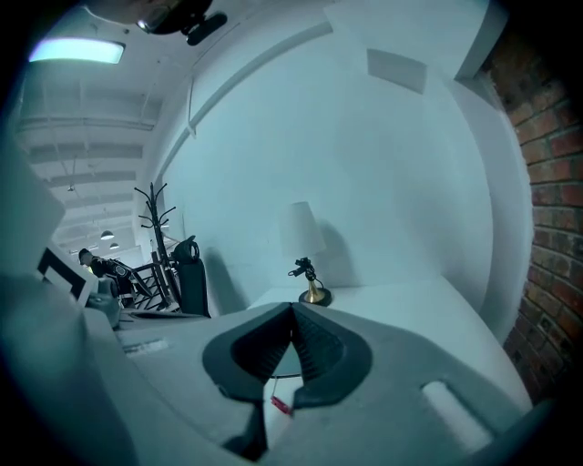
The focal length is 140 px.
<question>How much farther away does the point at (192, 216) sit than the point at (349, 279), in centimetres? Roughly is fine. Reply in plain English.</question>
<answer>It's 53 cm deeper.</answer>
<question>For this image, determine the depth of the point at (178, 207). I need it in centimetres. Roughly is fine. Reply in plain English.</question>
<answer>123 cm or so.</answer>
<question>Which has more distance from the camera: the point at (268, 143) or the point at (417, 188)? Reply in plain English.</question>
<answer>It's the point at (268, 143).</answer>
<question>Find the depth of the point at (352, 258). I need it in centimetres. Roughly is fine. Reply in plain English.</question>
<answer>I'd say 53 cm.</answer>
